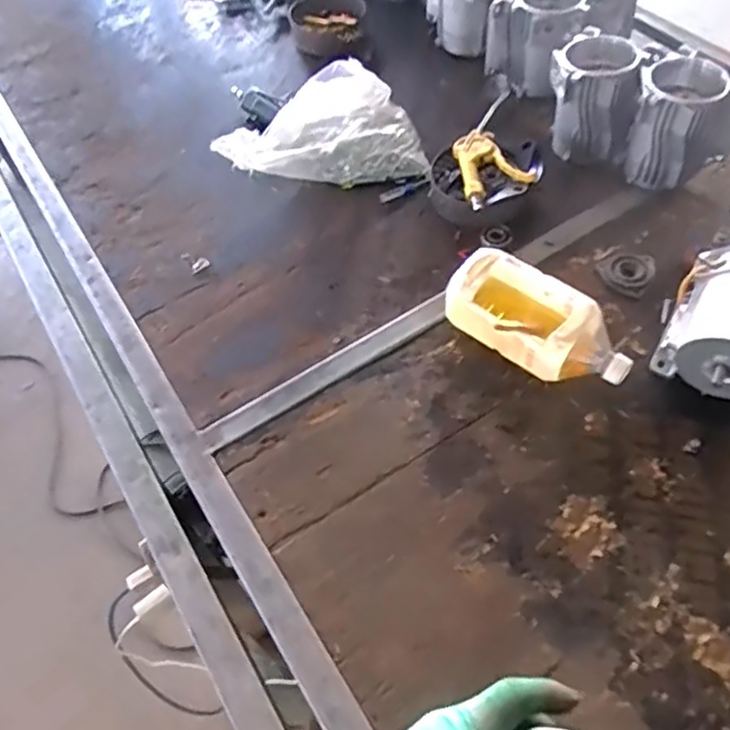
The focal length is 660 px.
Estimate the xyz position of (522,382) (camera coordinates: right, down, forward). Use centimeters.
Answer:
(17.6, 2.0, 73.4)

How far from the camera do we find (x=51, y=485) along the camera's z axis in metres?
1.706

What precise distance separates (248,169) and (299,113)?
0.448ft

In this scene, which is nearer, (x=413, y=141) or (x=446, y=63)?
(x=413, y=141)

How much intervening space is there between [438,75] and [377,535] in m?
0.776

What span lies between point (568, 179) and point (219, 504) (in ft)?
2.166

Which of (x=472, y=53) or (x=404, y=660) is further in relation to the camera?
(x=472, y=53)

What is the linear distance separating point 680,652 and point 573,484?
0.172 metres

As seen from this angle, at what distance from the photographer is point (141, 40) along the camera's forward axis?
117.9 centimetres

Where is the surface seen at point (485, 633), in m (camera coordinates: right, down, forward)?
(0.108, 0.240, 0.587)

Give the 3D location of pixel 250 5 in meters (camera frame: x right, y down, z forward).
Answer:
(-0.211, -0.660, 1.204)

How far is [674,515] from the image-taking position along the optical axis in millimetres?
640

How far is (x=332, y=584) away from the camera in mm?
626

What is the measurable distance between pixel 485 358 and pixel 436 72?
574mm

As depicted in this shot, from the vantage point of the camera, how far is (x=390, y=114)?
0.975 metres

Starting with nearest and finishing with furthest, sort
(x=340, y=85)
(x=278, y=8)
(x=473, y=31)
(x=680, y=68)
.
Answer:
(x=680, y=68) → (x=340, y=85) → (x=473, y=31) → (x=278, y=8)

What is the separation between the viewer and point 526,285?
29.30 inches

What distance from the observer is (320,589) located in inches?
24.56

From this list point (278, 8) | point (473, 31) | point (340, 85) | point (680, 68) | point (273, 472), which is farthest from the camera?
point (278, 8)

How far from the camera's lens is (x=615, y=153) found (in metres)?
0.902

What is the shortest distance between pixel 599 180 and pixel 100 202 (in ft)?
2.361

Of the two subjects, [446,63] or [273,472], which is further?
[446,63]

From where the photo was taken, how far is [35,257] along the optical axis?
913 mm
